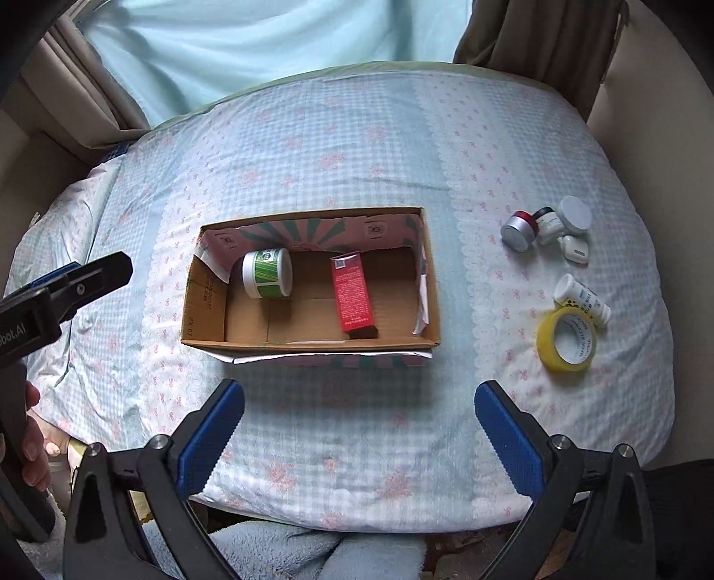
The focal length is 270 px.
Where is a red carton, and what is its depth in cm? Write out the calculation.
Pixel: (348, 275)
Edge pixels: (336, 301), (368, 294)
Apparent span = sqrt((368 - 336)**2 + (301 - 294)**2) = 33 px
Actual span ~ 4.1 cm
Distance from the camera = focal length * actual span / apparent span = 270 * 4.1 / 33 = 33.5 cm
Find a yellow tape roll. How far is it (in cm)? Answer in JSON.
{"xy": [566, 335], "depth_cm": 33.4}
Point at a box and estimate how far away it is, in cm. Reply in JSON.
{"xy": [236, 327], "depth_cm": 39.6}
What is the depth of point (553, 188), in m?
0.391
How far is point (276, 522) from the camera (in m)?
0.320
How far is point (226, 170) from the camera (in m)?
0.489
